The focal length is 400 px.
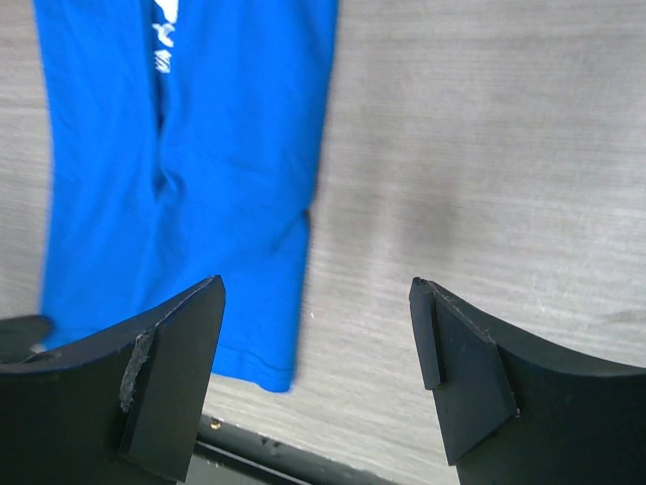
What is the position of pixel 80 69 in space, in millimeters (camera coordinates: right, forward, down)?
(-181, 290, -128)

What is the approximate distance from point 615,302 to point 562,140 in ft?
0.293

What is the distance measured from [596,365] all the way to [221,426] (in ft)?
1.065

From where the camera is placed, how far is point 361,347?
260 mm

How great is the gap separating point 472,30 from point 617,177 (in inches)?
4.13

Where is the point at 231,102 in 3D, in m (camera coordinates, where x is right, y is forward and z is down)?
(-0.059, 0.249, -0.088)

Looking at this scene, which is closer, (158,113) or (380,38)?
(380,38)

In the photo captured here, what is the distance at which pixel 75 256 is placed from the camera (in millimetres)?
320

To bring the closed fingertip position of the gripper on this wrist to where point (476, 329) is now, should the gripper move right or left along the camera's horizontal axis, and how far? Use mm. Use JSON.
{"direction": "right", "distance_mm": 39}

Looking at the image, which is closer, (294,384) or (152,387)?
(152,387)

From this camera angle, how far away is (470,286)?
9.03 inches

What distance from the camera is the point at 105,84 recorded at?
284 millimetres

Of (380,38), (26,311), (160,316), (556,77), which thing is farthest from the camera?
(26,311)

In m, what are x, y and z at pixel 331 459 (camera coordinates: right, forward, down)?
(0.005, 0.284, 0.157)

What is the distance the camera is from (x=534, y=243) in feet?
0.702

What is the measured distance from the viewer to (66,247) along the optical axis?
321mm

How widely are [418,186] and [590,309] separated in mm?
114

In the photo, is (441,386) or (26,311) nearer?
(441,386)

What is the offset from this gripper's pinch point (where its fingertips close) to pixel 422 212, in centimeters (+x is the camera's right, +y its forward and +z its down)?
(6.0, 8.2, -3.5)

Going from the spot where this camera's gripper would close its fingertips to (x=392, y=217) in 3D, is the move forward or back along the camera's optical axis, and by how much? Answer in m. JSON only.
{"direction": "forward", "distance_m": 0.088}

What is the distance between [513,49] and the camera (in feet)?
0.661

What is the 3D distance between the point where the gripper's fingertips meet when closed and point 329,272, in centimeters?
10.8

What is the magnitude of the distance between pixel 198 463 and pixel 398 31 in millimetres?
353

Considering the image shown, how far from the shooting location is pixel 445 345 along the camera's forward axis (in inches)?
4.54

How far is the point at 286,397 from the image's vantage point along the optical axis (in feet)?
0.942

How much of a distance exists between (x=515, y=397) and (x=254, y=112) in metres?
0.219

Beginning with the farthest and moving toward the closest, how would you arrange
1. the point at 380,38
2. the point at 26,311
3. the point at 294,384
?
the point at 26,311, the point at 294,384, the point at 380,38
